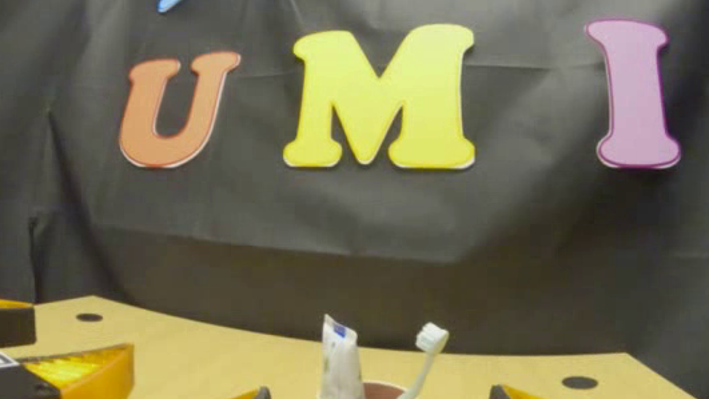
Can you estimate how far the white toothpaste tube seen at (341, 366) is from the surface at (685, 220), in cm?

Around 63.8 cm.

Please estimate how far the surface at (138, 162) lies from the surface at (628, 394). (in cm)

My estimate is 108.7 cm.

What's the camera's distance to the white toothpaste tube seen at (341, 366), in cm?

About 25.5 cm from the camera.

